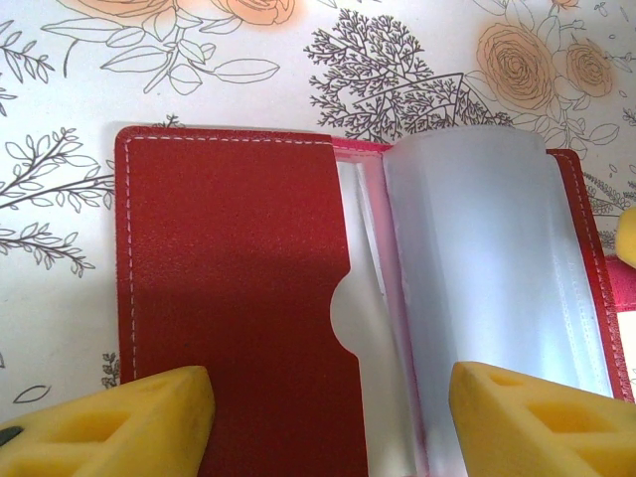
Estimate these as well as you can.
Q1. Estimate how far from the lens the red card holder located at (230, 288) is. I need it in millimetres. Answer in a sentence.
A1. Relative to the camera, the red card holder located at (230, 288) sits at a depth of 97 mm.

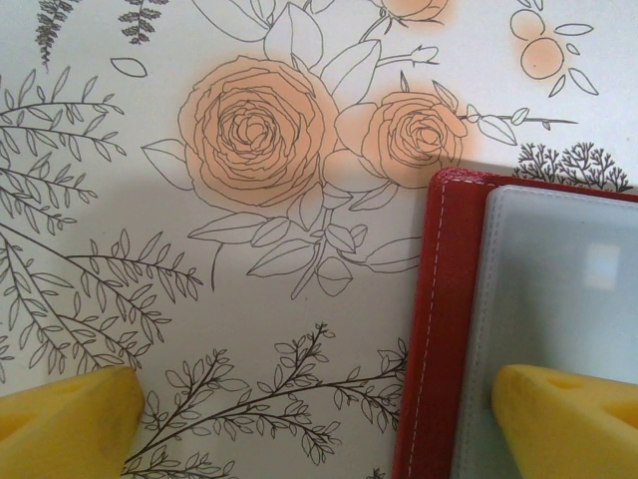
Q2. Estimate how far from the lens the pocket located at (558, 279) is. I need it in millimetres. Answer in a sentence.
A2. Relative to the camera, the pocket located at (558, 279) sits at a depth of 94 mm.

